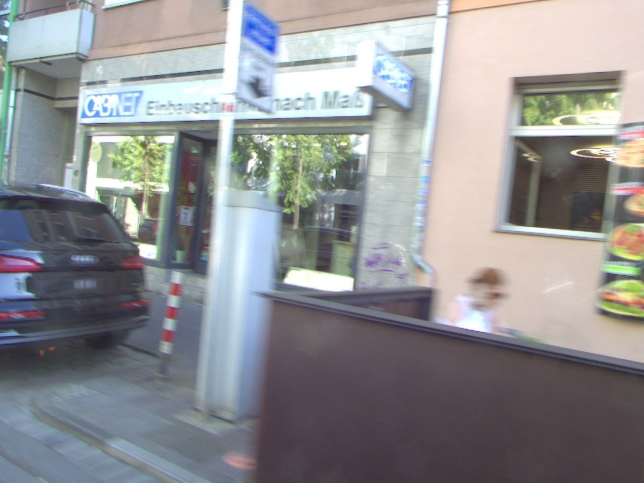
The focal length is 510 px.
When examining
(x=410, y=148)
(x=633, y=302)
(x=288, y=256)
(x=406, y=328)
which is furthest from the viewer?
(x=288, y=256)

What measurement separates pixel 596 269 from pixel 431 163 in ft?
7.46

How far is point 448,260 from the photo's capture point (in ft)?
20.6

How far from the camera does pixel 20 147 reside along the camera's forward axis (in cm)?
1216

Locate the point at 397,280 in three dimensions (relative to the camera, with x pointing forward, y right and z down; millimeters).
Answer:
(6627, 997, 490)

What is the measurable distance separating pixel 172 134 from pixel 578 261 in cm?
695

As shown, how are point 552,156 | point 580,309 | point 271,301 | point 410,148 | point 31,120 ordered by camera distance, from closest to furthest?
point 271,301
point 580,309
point 410,148
point 552,156
point 31,120

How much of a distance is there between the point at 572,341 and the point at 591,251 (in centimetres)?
96

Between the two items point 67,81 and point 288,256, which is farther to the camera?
point 67,81

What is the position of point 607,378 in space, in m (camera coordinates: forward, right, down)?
(5.25, 3.02, 1.40)

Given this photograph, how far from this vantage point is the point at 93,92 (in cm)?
1030

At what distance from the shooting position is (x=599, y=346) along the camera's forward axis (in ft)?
17.4

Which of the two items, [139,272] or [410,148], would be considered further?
[410,148]

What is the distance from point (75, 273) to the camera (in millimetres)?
4508

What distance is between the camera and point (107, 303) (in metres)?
4.69

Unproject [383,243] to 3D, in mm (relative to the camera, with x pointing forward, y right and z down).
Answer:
(6760, 819, 30)

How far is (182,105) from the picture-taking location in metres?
8.80

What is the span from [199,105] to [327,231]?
13.4 ft

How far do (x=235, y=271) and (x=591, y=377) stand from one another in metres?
3.99

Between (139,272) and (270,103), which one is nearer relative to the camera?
(270,103)

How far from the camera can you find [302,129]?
299 inches

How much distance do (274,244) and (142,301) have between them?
1.83 metres

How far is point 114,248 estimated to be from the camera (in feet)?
15.9
